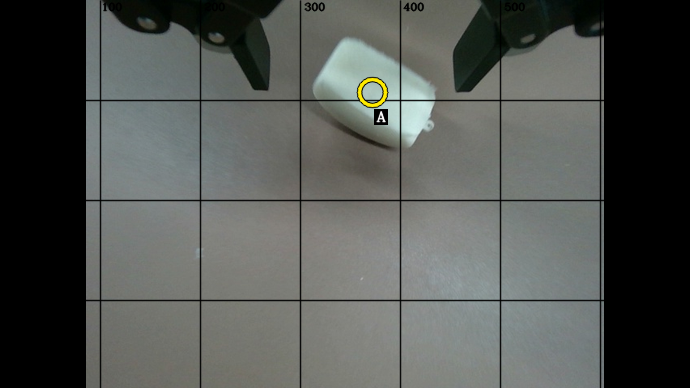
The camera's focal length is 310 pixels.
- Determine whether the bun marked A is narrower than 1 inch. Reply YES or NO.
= NO.
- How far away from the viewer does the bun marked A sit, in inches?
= 6.5
